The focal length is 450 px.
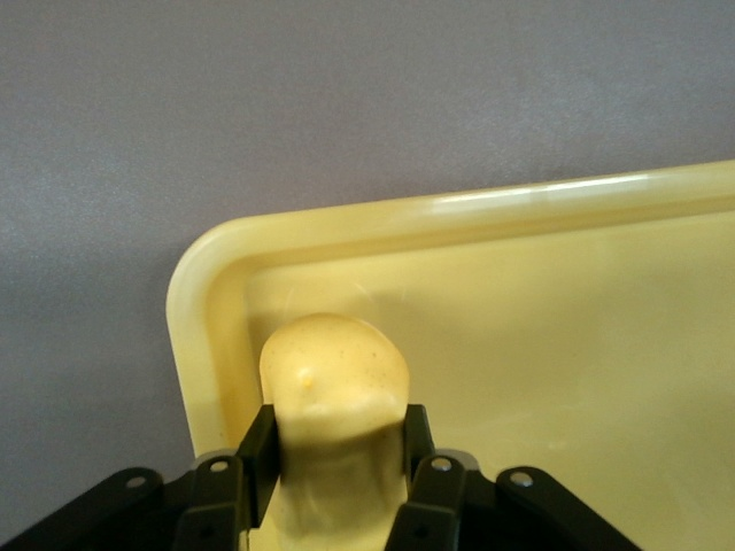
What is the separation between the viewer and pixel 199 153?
7.41 inches

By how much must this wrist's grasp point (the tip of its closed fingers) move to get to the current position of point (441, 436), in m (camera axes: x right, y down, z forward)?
(0.045, 0.015, 0.056)

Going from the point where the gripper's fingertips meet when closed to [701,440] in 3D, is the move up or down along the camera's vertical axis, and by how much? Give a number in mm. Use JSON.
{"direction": "down", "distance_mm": 20}

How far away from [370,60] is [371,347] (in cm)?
12.1

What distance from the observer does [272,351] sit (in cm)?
15.4

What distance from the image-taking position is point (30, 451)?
8.04 inches

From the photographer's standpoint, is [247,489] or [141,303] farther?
[141,303]

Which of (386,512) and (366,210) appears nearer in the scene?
(386,512)

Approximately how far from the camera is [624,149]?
0.20 m

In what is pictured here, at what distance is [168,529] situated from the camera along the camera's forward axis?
105 millimetres

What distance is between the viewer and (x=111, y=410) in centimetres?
20.4

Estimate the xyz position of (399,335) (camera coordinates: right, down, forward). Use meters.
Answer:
(0.013, 0.026, 0.210)

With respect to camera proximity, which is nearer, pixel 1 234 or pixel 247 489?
pixel 247 489

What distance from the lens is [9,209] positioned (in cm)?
18.7

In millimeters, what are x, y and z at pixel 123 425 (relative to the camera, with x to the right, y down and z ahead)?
(-115, 68, 205)

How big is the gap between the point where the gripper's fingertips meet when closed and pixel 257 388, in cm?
6.2

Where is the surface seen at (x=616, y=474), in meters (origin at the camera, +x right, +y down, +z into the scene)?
(0.127, 0.101, 0.229)

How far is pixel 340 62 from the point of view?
186 mm

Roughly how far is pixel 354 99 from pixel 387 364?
113 millimetres

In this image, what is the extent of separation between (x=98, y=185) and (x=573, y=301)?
220mm

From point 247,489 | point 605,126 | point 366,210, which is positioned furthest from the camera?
point 605,126

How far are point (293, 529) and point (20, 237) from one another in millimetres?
166

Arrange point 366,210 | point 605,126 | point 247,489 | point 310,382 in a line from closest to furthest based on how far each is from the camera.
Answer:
point 247,489
point 310,382
point 366,210
point 605,126

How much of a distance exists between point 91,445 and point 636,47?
307mm

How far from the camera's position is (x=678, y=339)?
21.9 cm

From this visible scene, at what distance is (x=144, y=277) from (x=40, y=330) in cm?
5.2

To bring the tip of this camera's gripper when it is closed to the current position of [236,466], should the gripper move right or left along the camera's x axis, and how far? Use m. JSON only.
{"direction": "left", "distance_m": 0.025}
